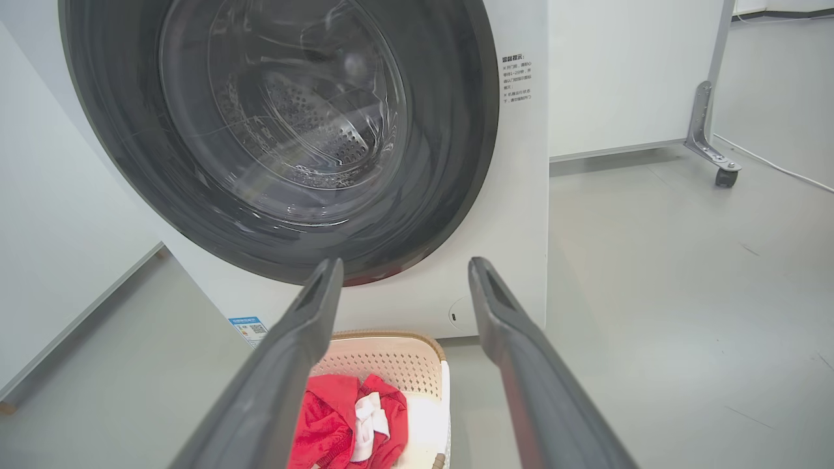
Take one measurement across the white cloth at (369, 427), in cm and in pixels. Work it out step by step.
True span ≈ 4.7 cm
Endpoints: (356, 426), (388, 429)
Apparent span = √((388 − 356)² + (429 − 426)²) = 32 px
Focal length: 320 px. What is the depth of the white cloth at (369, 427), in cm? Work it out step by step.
Distance from the camera = focal length × true span ÷ apparent span = 320 × 4.7 ÷ 32 = 47.0 cm
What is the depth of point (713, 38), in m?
0.77
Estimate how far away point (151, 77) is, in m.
0.36
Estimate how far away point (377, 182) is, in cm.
40.7
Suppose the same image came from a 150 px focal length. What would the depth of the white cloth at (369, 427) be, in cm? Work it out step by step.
Distance from the camera = focal length × true span ÷ apparent span = 150 × 4.7 ÷ 32 = 22.0 cm
